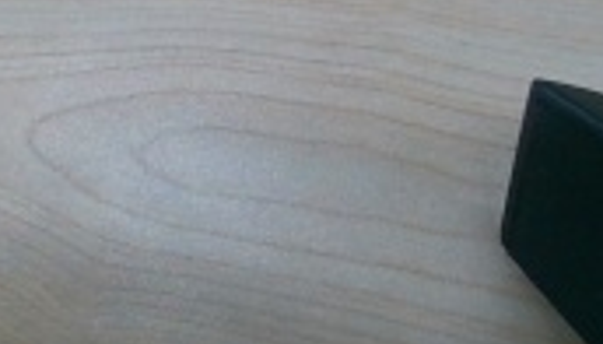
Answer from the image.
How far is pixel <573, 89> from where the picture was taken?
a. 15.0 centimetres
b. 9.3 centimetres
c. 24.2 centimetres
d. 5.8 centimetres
b
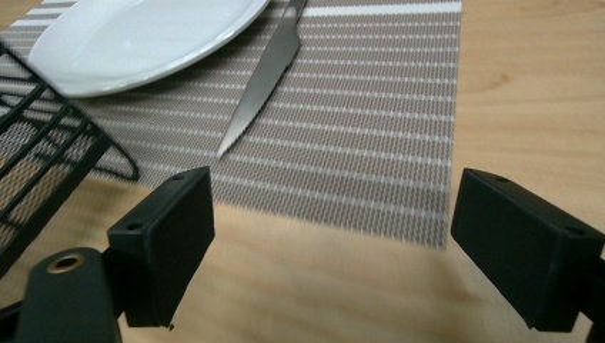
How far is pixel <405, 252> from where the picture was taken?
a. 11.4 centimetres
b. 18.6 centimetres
a
